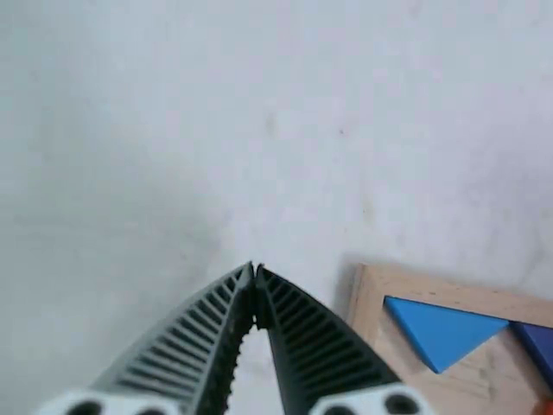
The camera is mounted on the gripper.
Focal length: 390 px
[INFO] camera-to-spot at x=290, y=288 distance: 4.4 inches
[INFO] depth to the spot at x=208, y=231: 5.9 inches
[INFO] true distance the spot at x=355, y=153 to the spot at x=208, y=231: 2.5 inches
[INFO] depth reading for the spot at x=355, y=153: 6.0 inches
[INFO] the spot at x=69, y=130 depth from viewpoint: 5.9 inches
